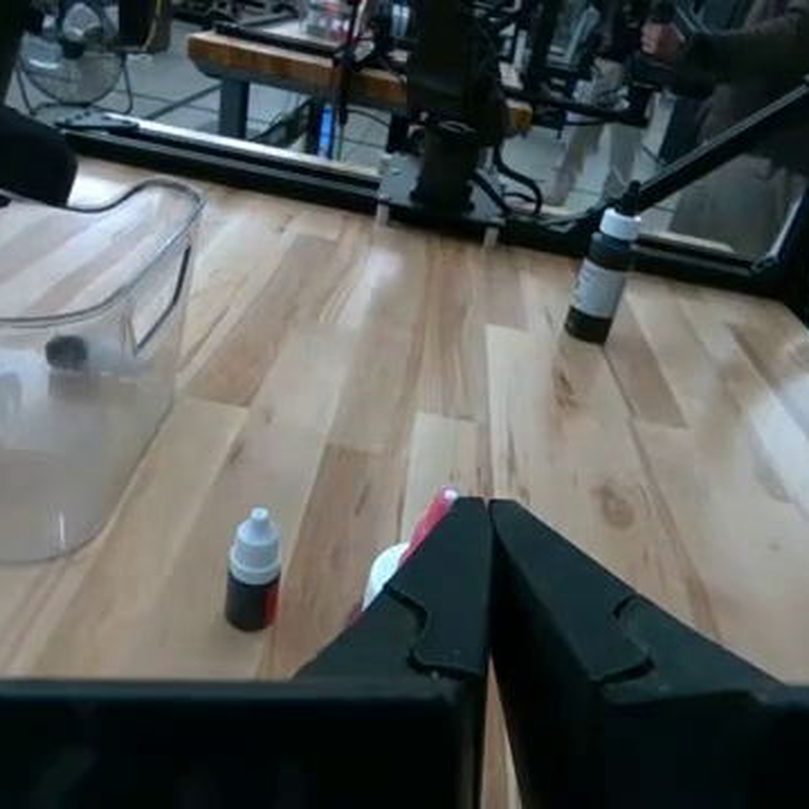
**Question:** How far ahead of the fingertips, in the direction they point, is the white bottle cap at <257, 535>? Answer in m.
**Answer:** 0.127

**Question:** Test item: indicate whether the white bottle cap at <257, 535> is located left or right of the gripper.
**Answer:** left

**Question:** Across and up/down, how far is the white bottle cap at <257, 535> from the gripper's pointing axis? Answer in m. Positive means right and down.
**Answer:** (-0.071, 0.072)

